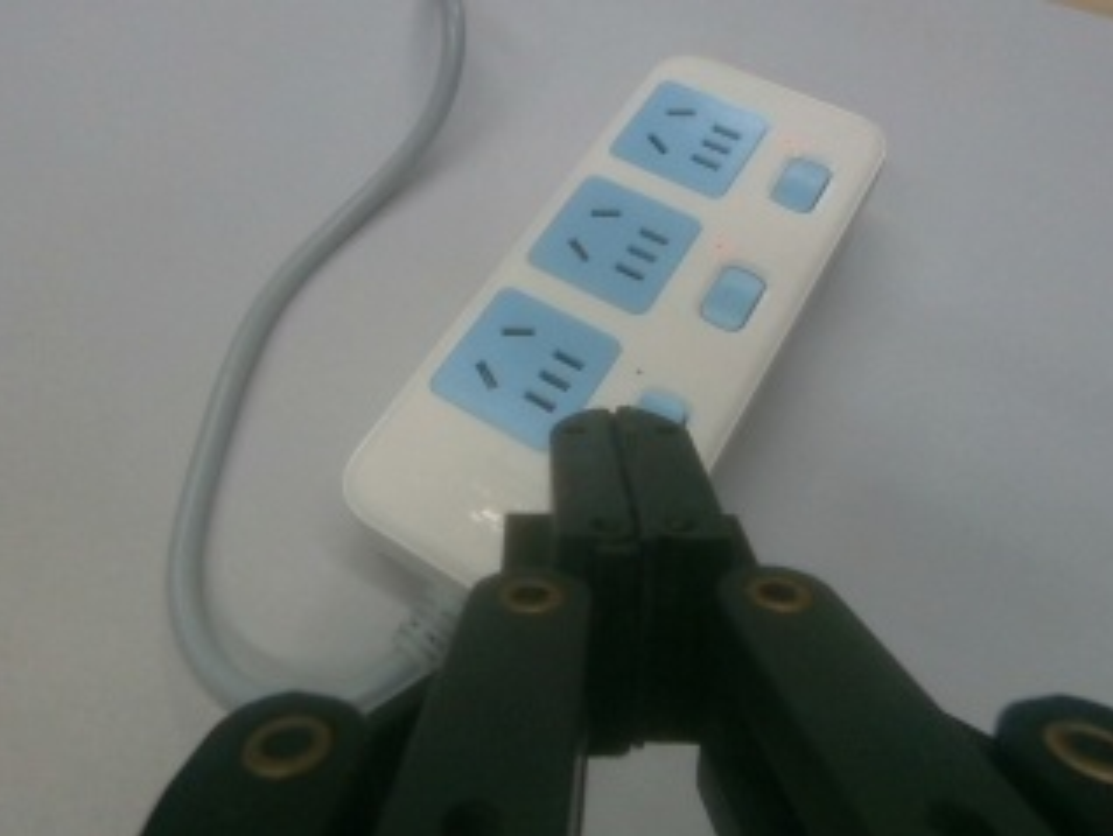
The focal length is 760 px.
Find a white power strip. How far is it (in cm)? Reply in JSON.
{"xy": [628, 264], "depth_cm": 18.9}
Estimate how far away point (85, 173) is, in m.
0.248
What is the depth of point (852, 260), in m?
0.223
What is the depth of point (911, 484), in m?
0.193
